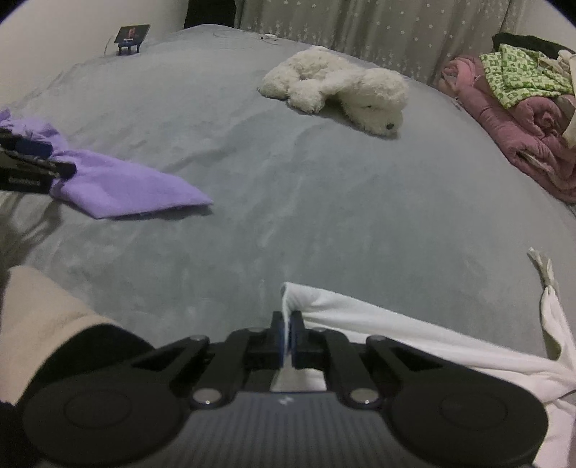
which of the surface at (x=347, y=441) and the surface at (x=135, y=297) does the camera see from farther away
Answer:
The surface at (x=135, y=297)
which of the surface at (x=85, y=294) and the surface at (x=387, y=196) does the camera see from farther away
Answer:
The surface at (x=387, y=196)
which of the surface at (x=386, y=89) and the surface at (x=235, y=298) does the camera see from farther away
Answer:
The surface at (x=386, y=89)
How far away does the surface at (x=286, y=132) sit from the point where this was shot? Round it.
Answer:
34 cm
